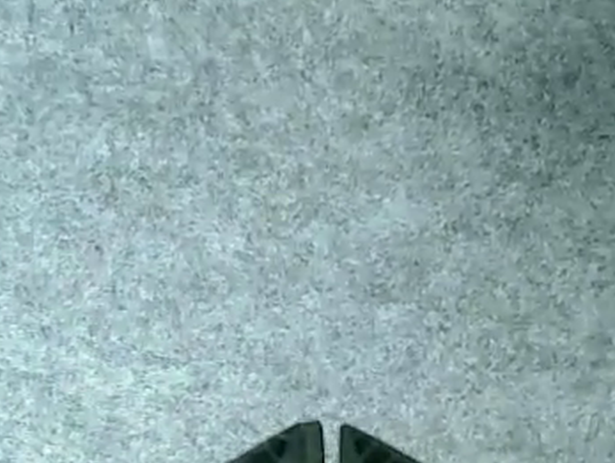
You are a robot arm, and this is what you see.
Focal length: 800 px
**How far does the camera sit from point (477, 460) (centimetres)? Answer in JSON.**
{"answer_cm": 22.9}

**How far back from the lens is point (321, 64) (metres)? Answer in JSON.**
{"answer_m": 0.219}

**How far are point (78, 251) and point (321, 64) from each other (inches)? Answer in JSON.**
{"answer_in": 3.5}

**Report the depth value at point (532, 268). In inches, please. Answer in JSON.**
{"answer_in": 8.6}

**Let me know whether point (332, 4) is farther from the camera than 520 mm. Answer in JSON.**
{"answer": false}

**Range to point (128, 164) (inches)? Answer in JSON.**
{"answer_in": 9.1}

